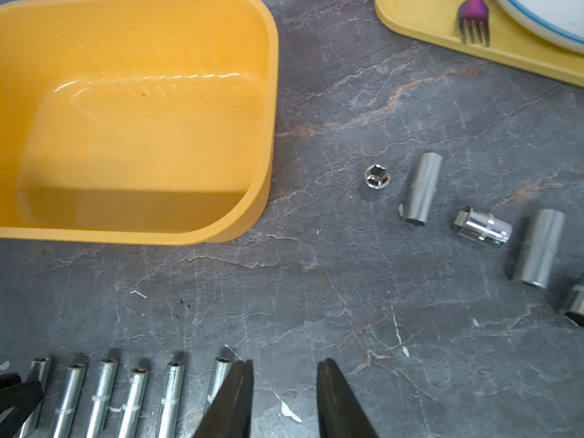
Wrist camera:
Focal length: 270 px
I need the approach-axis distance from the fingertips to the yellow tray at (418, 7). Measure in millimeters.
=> 218 millimeters.
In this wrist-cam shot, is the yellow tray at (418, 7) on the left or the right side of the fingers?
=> Right.
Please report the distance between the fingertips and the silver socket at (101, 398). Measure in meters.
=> 0.167 meters.
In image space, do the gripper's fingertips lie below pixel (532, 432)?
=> No.
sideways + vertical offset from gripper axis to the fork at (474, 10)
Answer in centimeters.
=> Right 15.3 centimeters; up 13.3 centimeters.
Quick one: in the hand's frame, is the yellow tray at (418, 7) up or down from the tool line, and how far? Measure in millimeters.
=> Up 138 millimeters.
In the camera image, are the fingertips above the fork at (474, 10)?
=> No.
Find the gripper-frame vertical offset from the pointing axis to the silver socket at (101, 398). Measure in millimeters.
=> Down 97 millimeters.
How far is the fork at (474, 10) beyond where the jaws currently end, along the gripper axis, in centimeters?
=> 20.6 centimeters.
